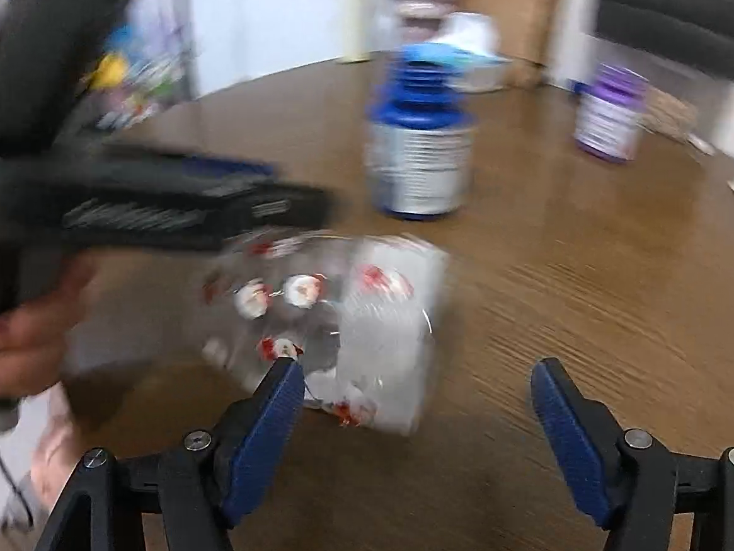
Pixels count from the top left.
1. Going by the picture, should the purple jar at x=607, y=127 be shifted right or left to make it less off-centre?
Left.
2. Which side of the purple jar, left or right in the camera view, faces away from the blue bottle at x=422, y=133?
Right.
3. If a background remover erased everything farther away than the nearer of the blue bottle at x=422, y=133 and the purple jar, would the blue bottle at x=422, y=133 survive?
Yes.
